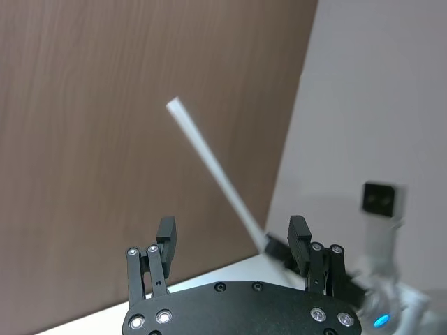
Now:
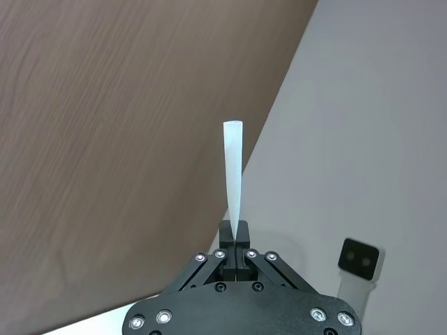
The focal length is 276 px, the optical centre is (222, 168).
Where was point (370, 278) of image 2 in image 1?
[391, 216]
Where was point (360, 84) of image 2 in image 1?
[390, 27]
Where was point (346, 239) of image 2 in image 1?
[366, 184]
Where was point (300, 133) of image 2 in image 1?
[333, 95]
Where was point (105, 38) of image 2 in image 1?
[121, 55]
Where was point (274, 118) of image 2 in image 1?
[304, 87]
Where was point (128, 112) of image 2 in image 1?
[155, 111]
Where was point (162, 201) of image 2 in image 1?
[205, 183]
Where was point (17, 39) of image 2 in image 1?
[58, 75]
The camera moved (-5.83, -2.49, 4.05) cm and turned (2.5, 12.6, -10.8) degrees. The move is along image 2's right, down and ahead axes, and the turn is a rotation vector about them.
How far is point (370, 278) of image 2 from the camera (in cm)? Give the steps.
In image 1: (391, 216)
Lens distortion: small
Without the rotation = (391, 216) rotated by (-2.5, -12.6, 10.8) degrees = (306, 246)
Shift in x = 306 - 370 = -64 px
Pixels from centre = 306 - 222 = 84 px
Depth = (focal length * move right - pixels from centre * move ahead) / shift = (276 * (-5.83) - 84 * 4.05) / (-64) = (-1609.08 - 340.2) / (-64) = -1949.28 / (-64) = 30.5 cm
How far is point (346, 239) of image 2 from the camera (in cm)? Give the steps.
In image 1: (366, 184)
Lens distortion: small
Without the rotation = (366, 184) rotated by (-2.5, -12.6, 10.8) degrees = (291, 214)
Shift in x = 291 - 346 = -55 px
Pixels from centre = 291 - 222 = 69 px
Depth = (focal length * move right - pixels from centre * move ahead) / shift = (276 * (-5.83) - 69 * 4.05) / (-55) = (-1609.08 - 279.45) / (-55) = -1888.53 / (-55) = 34.3 cm
